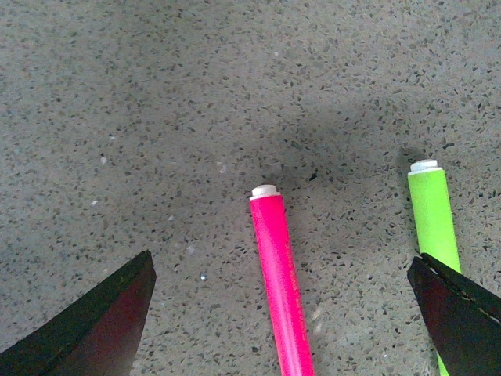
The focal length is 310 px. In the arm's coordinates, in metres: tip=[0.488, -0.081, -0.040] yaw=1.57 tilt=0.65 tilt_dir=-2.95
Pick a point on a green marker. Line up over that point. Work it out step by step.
Green marker: at (427, 176)
Going straight down, the gripper lands at: (281, 250)
Gap right in the image ~ 0.067 m
Gap up in the image ~ 0.035 m
Image right, in the arm's axes = (cos(yaw), sin(yaw)) = (cos(1.57), sin(1.57)) = (0.001, 1.000)
Image up, in the arm's axes = (-sin(yaw), cos(yaw)) = (-1.000, 0.001)
Move = gap right * image right + gap up * image up = 0.067 * (0.001, 1.000) + 0.035 * (-1.000, 0.001) = (-0.035, 0.067) m
Goal = tip + move = (0.488, -0.081) + (-0.035, 0.067) = (0.453, -0.014) m
Length of the move = sqrt((-0.035)**2 + 0.067**2) = 0.076 m
Lined up before moving (within 0.02 m)? 0.076 >= 0.02, so no
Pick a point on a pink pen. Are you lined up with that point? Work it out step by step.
Pink pen: at (267, 201)
Going straight down, the gripper lands at: (281, 250)
Gap right in the image ~ -0.007 m
Gap up in the image ~ 0.023 m
Image right, in the arm's axes = (cos(yaw), sin(yaw)) = (cos(1.57), sin(1.57)) = (0.001, 1.000)
Image up, in the arm's axes = (-sin(yaw), cos(yaw)) = (-1.000, 0.001)
Move = gap right * image right + gap up * image up = -0.007 * (0.001, 1.000) + 0.023 * (-1.000, 0.001) = (-0.023, -0.007) m
Goal = tip + move = (0.488, -0.081) + (-0.023, -0.007) = (0.465, -0.088) m
Length of the move = sqrt((-0.023)**2 + (-0.007)**2) = 0.024 m
Lined up (within 0.02 m)? 0.024 >= 0.02, so no
